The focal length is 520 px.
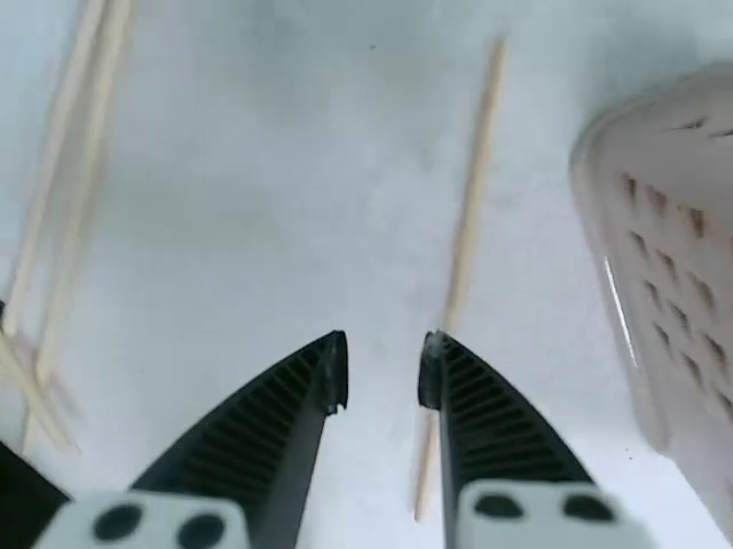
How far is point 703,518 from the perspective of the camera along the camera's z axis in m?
0.23

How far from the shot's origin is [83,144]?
172 mm

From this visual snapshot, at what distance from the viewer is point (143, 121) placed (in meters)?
0.17

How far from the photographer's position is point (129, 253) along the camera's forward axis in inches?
7.31

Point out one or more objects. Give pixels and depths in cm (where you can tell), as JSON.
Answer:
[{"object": "single chopstick", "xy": [465, 275], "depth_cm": 18.8}, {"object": "basket", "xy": [675, 286]}, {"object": "table", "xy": [286, 137], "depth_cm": 16.9}]

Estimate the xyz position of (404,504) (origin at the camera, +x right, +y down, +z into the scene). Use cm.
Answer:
(2.0, 10.5, 23.0)

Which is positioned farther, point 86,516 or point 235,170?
point 235,170

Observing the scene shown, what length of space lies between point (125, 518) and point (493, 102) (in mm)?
149

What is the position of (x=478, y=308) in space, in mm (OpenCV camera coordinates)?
(44, 16, 193)

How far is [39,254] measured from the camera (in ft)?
0.61

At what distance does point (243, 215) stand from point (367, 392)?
0.09 metres

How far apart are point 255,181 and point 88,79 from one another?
6.0 cm

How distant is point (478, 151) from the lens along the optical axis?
0.17m

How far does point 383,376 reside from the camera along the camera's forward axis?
0.20 meters

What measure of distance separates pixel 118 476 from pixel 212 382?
6.7 cm

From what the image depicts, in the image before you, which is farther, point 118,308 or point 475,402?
point 118,308

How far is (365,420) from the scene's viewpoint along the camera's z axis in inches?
8.40

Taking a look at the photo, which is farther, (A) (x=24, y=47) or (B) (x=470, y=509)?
(A) (x=24, y=47)
